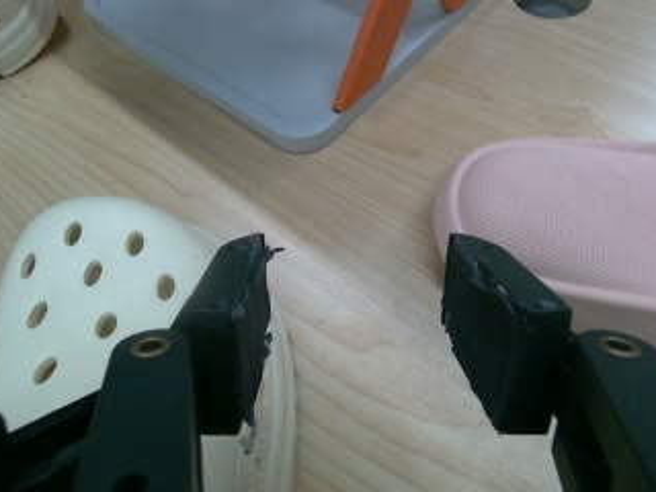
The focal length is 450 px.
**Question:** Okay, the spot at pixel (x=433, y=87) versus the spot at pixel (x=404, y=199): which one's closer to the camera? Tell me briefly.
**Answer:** The spot at pixel (x=404, y=199), by the look of it.

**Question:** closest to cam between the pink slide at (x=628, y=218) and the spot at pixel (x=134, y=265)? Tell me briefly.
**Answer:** Closer: the spot at pixel (x=134, y=265)

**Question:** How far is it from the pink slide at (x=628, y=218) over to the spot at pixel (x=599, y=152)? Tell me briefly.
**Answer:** Roughly 3.4 centimetres in a straight line.

